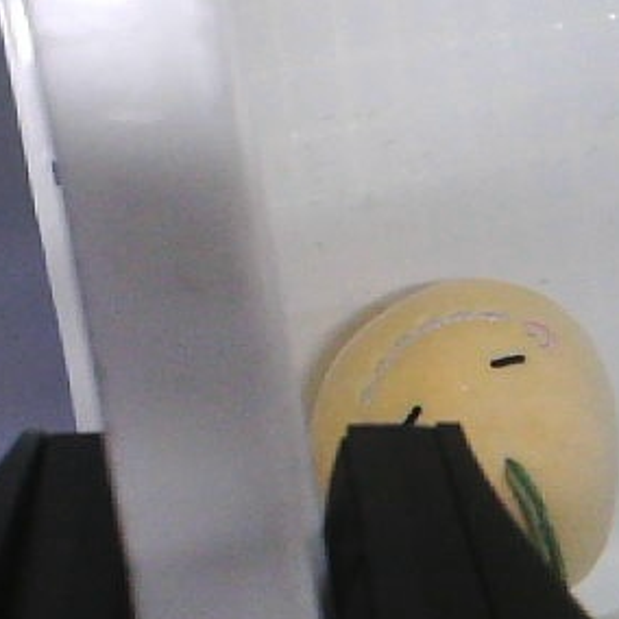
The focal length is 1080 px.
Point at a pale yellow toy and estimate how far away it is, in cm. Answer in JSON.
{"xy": [491, 358], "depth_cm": 27.0}
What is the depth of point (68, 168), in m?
0.077
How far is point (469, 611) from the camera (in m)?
0.079
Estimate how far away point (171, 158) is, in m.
0.077
